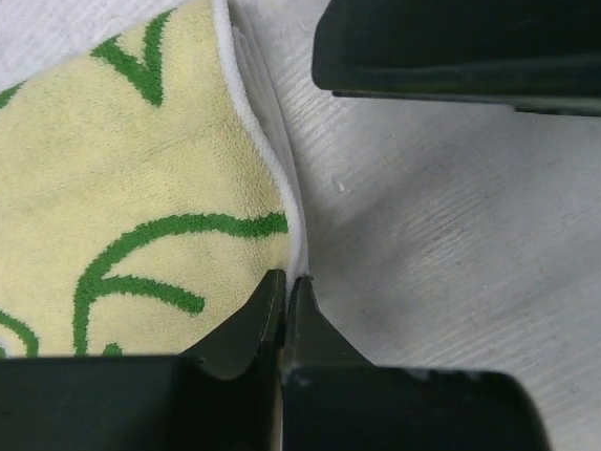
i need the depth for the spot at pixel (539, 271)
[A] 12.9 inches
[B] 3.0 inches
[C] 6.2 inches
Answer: C
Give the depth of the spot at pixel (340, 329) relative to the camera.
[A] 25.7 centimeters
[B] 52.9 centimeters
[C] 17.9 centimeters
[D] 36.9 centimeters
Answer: C
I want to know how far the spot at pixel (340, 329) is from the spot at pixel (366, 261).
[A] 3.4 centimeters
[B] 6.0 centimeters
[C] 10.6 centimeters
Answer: A
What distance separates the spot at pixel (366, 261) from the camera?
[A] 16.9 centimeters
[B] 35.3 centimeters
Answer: A
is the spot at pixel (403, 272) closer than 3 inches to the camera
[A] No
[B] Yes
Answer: A
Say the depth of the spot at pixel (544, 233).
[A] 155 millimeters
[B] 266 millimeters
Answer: A
